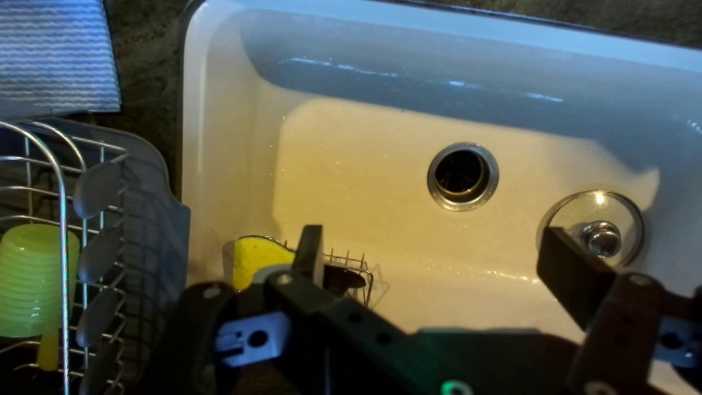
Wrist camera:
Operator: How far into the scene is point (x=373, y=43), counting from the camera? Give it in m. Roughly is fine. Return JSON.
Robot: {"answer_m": 0.54}
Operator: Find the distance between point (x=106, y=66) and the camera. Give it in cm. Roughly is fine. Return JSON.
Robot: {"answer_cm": 40}
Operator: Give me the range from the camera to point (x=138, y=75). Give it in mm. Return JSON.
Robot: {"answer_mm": 412}
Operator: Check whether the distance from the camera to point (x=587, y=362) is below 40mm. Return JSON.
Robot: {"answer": false}
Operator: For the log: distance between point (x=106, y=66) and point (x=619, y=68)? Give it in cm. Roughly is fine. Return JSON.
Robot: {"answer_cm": 58}
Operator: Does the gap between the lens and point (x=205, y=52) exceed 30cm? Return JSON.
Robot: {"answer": true}
